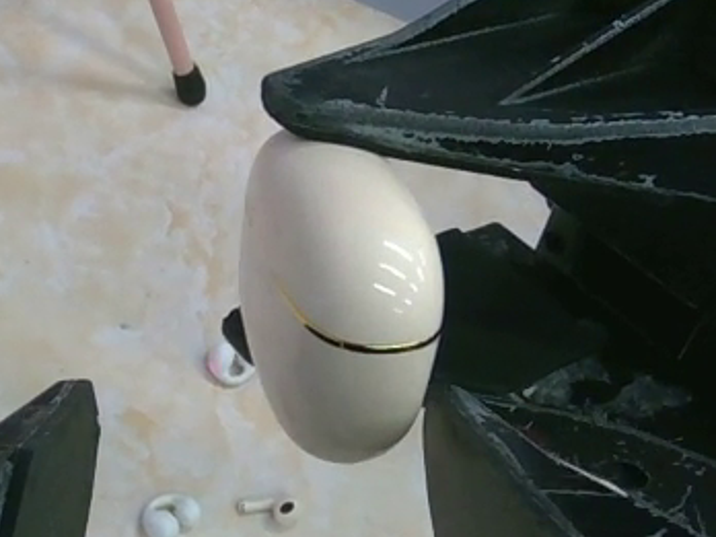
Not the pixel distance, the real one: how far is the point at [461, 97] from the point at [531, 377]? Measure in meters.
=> About 0.059 meters
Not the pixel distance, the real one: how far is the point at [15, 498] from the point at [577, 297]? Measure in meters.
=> About 0.133 meters
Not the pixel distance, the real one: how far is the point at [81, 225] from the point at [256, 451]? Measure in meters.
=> About 0.167 meters
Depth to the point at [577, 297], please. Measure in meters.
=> About 0.198 meters
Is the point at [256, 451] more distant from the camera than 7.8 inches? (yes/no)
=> Yes
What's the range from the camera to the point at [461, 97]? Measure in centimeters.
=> About 14.4 centimeters
